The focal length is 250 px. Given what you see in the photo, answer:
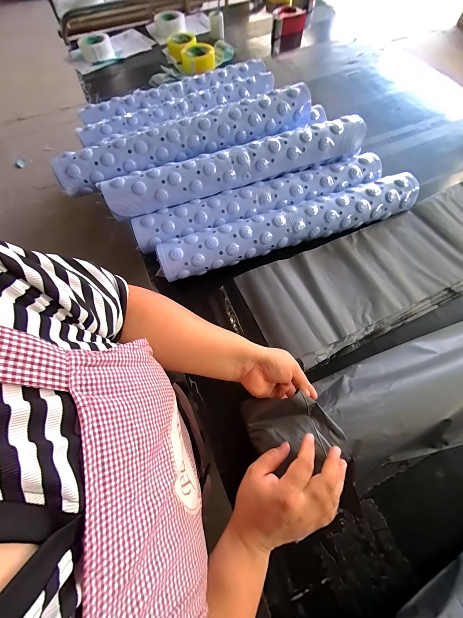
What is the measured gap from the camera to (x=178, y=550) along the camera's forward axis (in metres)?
0.226

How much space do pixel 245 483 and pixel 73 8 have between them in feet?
5.705

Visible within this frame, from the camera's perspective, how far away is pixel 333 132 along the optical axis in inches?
22.44

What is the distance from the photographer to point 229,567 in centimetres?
28.4

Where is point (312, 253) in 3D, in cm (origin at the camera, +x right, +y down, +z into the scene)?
(18.2, -12.5, 56.5)

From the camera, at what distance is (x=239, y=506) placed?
31.3 centimetres

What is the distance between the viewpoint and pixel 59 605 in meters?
0.145

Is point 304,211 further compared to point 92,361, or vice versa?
point 304,211

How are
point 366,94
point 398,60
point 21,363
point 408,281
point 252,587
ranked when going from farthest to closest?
point 398,60, point 366,94, point 408,281, point 252,587, point 21,363

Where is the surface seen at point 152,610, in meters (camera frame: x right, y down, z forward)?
(-0.059, 0.225, 0.187)

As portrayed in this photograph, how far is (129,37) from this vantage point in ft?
3.520

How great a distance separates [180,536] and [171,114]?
0.942m

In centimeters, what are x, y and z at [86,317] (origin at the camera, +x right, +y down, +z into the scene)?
(-14.3, 0.8, 24.7)

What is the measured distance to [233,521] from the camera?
12.12 inches

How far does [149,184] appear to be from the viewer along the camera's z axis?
529 millimetres

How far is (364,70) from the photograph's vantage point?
943mm

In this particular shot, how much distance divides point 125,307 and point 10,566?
239 millimetres

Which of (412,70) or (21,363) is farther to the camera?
(412,70)

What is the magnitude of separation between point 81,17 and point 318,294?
5.101 feet

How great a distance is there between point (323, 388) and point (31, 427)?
1.343ft

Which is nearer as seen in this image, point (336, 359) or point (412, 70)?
point (336, 359)

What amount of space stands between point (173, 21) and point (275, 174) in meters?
1.039

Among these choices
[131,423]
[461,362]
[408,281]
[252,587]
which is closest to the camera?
[131,423]
